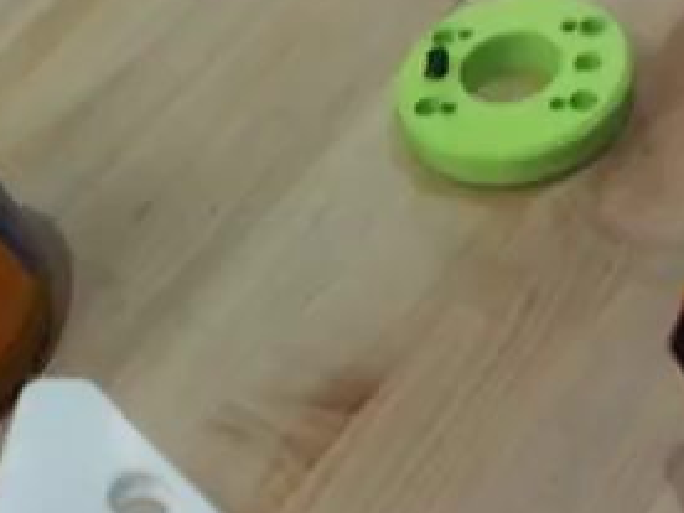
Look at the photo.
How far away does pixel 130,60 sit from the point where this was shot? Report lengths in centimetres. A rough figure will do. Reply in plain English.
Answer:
The camera is separated from pixel 130,60 by 47 cm.
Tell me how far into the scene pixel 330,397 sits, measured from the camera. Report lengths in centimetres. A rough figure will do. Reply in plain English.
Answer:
The distance from the camera to pixel 330,397 is 32 cm.
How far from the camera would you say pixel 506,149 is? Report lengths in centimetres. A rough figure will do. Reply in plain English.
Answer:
Along the camera's viewing axis, pixel 506,149 is 34 cm out.
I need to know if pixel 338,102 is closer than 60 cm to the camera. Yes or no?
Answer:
Yes
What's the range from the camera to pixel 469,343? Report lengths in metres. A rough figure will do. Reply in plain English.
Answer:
The camera is separated from pixel 469,343 by 0.32 m.
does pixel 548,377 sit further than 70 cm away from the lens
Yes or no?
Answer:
No
